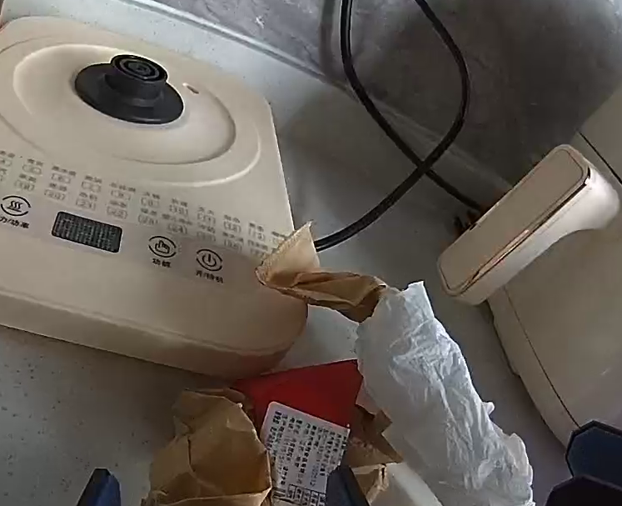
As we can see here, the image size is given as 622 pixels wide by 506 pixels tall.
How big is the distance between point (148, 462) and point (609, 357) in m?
0.25

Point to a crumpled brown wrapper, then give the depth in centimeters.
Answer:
(221,484), 12.3 centimeters

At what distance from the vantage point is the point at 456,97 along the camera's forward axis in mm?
375

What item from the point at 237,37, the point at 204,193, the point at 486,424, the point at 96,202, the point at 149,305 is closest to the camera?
the point at 486,424

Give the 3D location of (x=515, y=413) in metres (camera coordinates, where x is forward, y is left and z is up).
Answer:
(0.284, -0.127, -0.090)

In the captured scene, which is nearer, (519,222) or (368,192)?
(519,222)

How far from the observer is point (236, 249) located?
0.642 feet

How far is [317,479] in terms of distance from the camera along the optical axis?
142mm

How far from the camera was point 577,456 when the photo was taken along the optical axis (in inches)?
5.33

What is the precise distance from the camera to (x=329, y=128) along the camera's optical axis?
1.186 feet

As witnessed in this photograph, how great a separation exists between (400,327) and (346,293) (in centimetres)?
3.2

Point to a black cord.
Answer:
(421, 67)

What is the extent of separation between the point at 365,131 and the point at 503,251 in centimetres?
14.7

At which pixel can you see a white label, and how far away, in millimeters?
(309, 413), 151 millimeters

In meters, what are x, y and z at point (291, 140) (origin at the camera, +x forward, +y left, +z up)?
(0.358, 0.012, 0.080)

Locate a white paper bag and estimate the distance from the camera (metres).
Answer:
(438, 401), 0.130 metres

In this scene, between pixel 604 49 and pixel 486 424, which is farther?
pixel 604 49

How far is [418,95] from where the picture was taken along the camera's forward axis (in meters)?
0.37

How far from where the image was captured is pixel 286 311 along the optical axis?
0.19 meters

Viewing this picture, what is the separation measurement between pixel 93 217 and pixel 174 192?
1.60 inches

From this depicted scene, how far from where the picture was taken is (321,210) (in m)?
0.31
